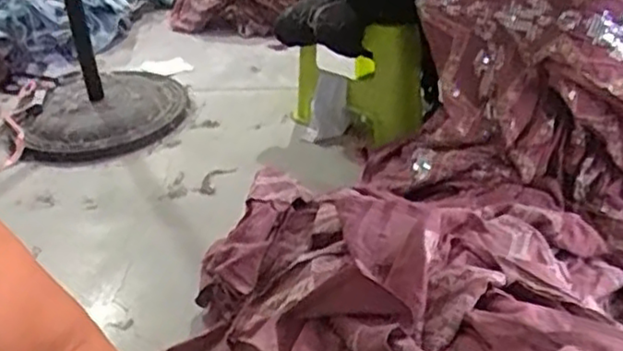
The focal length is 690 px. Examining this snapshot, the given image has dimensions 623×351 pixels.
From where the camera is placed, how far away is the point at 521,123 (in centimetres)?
116.9

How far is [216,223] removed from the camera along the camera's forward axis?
1237 millimetres

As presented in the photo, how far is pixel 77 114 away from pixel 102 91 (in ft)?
0.260

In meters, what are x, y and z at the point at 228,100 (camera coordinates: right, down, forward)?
(-0.192, -0.174, 1.593)

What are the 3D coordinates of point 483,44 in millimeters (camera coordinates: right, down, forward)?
(281, -214, 1127)

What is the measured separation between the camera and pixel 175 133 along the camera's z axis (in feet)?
4.916

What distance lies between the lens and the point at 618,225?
1.071 meters

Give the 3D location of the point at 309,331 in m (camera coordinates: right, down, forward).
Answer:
(-0.002, 0.156, 0.691)

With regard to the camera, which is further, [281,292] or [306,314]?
[281,292]

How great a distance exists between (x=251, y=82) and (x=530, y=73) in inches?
30.65

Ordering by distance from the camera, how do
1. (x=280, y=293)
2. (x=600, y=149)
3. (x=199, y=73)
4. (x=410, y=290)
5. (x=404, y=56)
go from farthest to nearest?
(x=199, y=73) > (x=404, y=56) > (x=600, y=149) > (x=280, y=293) > (x=410, y=290)

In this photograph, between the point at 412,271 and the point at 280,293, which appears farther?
the point at 280,293

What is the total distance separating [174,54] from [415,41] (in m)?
0.858

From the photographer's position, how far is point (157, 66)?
1839 millimetres

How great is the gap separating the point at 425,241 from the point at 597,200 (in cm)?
54.6

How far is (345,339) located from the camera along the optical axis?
0.668 metres

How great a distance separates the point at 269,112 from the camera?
1.542 meters

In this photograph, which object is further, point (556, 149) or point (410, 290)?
point (556, 149)

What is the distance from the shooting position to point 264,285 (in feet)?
2.756

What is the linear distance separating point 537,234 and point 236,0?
4.051 feet

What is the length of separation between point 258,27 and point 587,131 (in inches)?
41.71

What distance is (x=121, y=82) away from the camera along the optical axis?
1633mm

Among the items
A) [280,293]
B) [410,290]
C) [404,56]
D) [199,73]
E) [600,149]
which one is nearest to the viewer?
[410,290]
